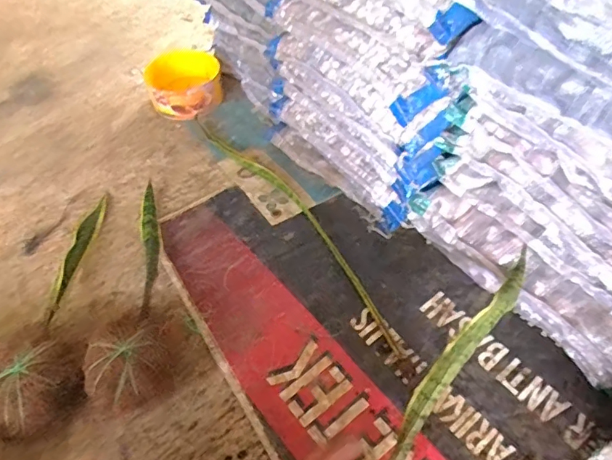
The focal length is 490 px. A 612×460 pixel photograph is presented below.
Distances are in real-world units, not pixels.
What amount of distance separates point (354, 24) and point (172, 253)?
0.412 m

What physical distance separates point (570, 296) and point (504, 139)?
0.209 meters

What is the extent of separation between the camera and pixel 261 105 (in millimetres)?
944

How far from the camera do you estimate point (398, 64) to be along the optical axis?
557 mm

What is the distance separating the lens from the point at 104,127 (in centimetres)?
94.4

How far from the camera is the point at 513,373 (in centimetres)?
61.6

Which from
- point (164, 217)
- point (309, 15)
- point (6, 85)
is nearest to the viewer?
point (309, 15)

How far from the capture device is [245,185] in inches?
31.93

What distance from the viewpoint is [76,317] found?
0.686 m

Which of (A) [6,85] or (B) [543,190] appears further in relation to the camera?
(A) [6,85]

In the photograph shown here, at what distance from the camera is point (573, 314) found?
0.582 m

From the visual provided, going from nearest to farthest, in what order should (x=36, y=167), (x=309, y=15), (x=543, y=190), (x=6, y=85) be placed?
(x=543, y=190) → (x=309, y=15) → (x=36, y=167) → (x=6, y=85)

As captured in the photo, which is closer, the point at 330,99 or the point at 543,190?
the point at 543,190

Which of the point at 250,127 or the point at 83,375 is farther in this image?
the point at 250,127

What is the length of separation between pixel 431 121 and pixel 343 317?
0.910 feet

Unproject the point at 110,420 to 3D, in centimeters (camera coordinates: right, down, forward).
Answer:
(-23.7, 23.0, 59.4)

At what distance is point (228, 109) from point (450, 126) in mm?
475

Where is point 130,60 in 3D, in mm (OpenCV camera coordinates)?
(-370, -356, 1031)

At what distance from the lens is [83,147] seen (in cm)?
90.1

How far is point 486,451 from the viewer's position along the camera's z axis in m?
0.560

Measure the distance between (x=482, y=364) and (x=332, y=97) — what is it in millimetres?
403

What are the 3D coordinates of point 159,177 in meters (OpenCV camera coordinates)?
(-0.255, -0.091, 0.850)

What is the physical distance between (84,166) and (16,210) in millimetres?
132
